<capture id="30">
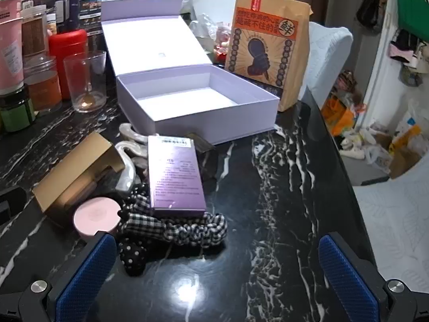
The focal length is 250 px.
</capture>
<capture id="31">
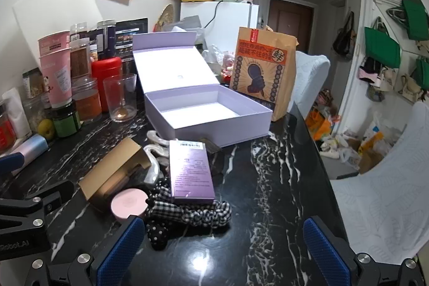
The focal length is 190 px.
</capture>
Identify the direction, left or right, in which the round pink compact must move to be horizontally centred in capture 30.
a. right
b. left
a.
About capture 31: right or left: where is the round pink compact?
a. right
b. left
b.
